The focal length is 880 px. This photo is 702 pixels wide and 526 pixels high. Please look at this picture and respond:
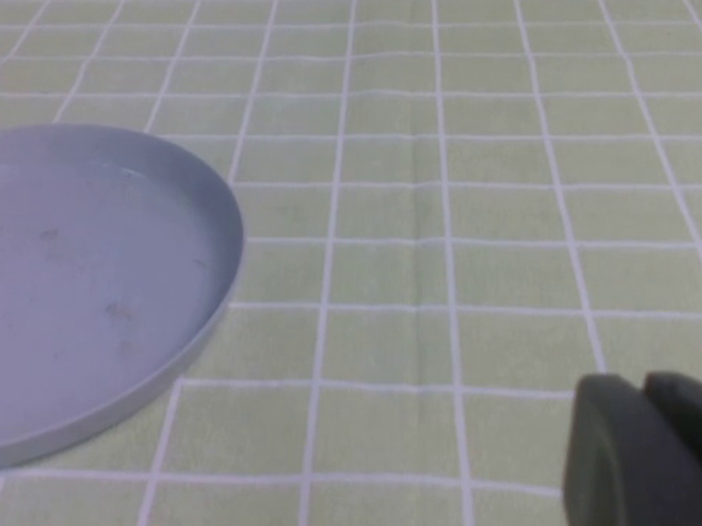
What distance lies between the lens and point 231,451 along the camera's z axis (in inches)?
11.29

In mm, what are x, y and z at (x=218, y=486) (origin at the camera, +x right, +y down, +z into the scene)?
(-42, 71, 277)

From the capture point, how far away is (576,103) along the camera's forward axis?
0.448 m

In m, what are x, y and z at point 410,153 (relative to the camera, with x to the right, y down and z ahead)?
(0.028, -0.052, 0.418)

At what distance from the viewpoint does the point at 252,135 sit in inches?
16.94

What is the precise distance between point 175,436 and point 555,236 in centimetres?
17.7

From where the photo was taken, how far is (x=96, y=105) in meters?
0.453

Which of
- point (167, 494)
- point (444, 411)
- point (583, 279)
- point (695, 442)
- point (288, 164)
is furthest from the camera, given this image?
point (288, 164)

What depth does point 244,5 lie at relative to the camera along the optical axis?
54.1 cm

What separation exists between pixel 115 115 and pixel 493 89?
0.194 meters

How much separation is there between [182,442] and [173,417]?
1.1cm

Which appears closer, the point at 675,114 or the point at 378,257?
the point at 378,257

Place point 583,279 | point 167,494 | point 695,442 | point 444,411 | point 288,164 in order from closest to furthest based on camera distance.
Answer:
point 695,442
point 167,494
point 444,411
point 583,279
point 288,164

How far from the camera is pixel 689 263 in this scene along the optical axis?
35.6 cm

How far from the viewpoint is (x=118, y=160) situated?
1.310ft

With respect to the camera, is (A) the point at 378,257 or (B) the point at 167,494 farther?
(A) the point at 378,257

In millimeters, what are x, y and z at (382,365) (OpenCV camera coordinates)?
(11, 37, 316)

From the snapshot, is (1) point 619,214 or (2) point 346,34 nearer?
(1) point 619,214

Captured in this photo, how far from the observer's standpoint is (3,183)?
39.5 centimetres

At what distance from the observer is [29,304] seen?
1.105ft

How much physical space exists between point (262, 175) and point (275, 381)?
128mm

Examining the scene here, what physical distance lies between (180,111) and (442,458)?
0.804 feet
